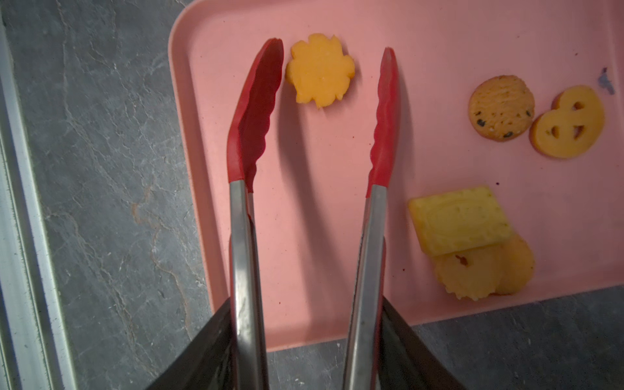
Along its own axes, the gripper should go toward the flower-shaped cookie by 0.7 centimeters to the right and 8.9 centimeters up.
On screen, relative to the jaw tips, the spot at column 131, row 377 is lower.
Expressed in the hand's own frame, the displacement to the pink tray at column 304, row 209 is 0.3 centimeters to the left, 0.7 centimeters up and 6.9 centimeters forward.
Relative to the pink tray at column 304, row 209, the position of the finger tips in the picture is lower.
